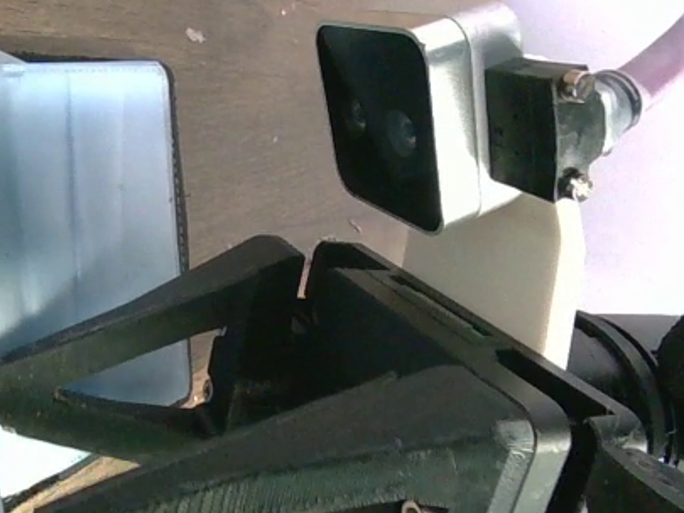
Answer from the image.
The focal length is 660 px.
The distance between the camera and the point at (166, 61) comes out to 0.19 m.
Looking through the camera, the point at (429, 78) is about 0.12 m away.
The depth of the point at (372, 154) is 0.14 m.
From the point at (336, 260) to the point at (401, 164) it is 0.05 m.
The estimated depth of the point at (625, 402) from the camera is 0.16 m.
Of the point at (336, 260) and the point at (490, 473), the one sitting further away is the point at (336, 260).
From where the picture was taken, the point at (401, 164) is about 0.14 m away.
